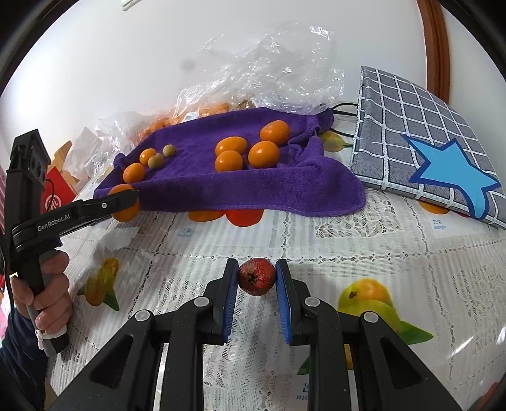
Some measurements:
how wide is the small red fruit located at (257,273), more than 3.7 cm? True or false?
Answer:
false
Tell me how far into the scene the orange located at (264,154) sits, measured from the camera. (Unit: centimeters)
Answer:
20.4
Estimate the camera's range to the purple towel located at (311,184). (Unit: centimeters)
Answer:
15.3
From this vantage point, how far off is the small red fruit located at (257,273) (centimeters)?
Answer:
10.5
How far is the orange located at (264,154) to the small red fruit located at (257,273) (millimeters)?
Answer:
139
